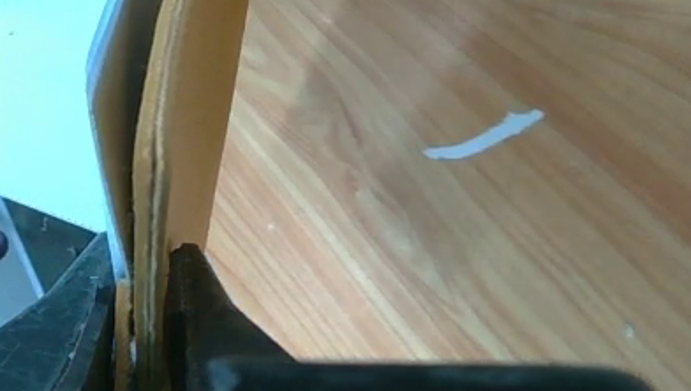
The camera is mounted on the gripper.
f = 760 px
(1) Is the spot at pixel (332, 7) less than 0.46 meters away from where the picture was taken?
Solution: yes
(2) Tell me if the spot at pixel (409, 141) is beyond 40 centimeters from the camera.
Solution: no
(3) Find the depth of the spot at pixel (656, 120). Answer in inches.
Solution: 6.3 inches
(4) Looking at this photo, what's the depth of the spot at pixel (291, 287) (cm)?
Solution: 24.5 centimeters
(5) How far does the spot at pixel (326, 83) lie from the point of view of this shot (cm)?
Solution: 22.4 centimeters
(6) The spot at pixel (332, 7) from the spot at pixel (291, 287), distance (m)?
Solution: 0.088 meters
